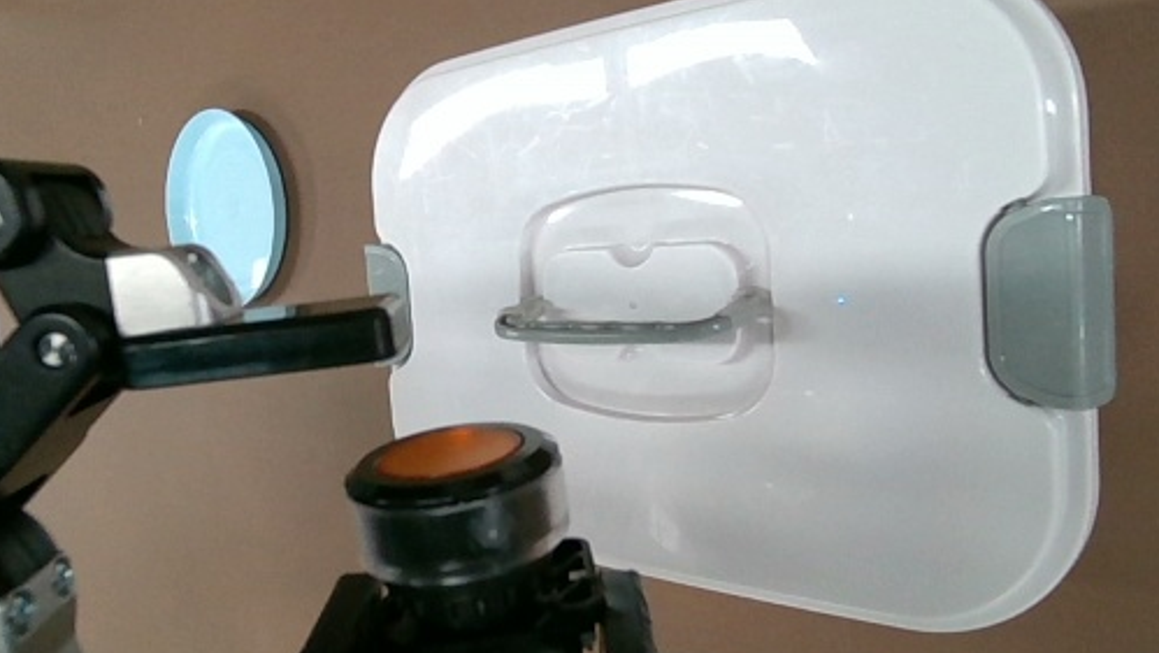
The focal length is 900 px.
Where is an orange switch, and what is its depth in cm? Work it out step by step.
Location: (463, 535)
Edges: (363, 534), (561, 472)
Size in the image = sqrt((561 - 363)**2 + (534 - 472)**2) = 207 px
Real size ~ 3.1 cm
Distance = focal length * real size / size in the image = 900 * 3.1 / 207 = 13.5 cm
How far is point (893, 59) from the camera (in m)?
0.299
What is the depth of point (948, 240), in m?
0.294
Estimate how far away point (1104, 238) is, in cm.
27.4
